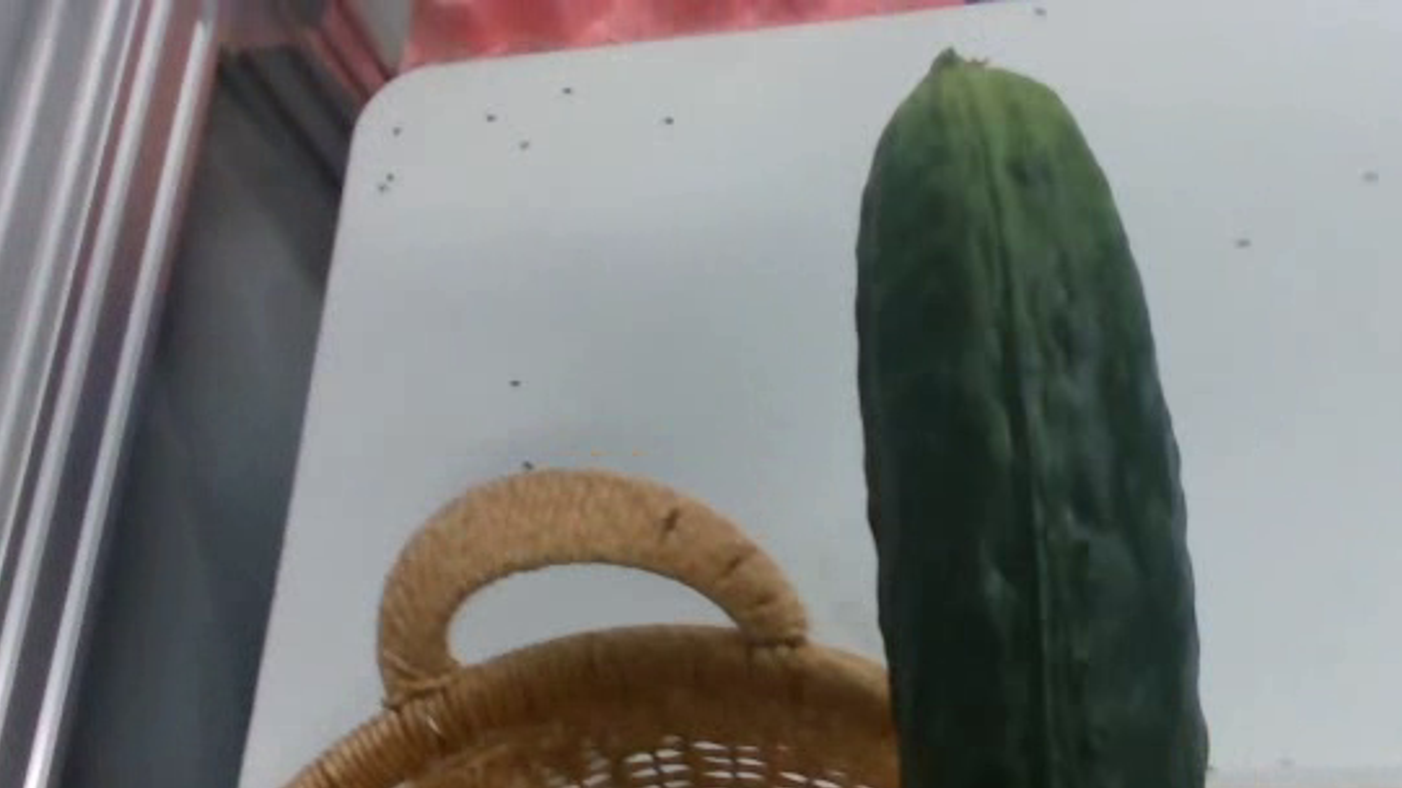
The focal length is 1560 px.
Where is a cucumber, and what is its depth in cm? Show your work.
Pixel: (1024, 498)
Edge pixels: (878, 615), (1190, 585)
Size in pixels = √((1190 − 878)² + (615 − 585)²) = 313 px
Actual size ≈ 3.1 cm
Depth = focal length × actual size ÷ size in pixels = 1560 × 3.1 ÷ 313 = 15.5 cm
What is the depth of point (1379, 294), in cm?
47.2
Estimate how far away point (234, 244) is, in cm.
57.0
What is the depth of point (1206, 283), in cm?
48.6
